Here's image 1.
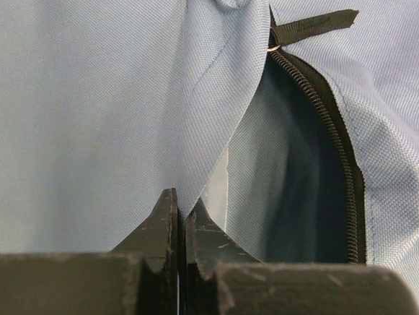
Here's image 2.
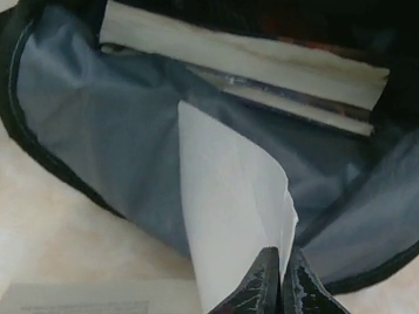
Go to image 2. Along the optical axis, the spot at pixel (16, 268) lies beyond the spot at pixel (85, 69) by three inches.
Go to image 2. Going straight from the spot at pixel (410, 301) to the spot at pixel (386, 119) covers seven inches.
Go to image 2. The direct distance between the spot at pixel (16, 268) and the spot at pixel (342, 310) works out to twelve inches.
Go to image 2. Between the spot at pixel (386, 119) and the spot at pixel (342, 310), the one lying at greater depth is the spot at pixel (386, 119).
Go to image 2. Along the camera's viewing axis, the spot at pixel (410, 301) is sixteen inches out.
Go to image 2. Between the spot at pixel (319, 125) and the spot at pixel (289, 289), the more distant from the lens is the spot at pixel (319, 125).
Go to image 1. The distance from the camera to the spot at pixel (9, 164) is eight inches.
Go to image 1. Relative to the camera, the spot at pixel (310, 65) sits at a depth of seven inches.
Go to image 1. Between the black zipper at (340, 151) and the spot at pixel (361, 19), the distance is four inches.
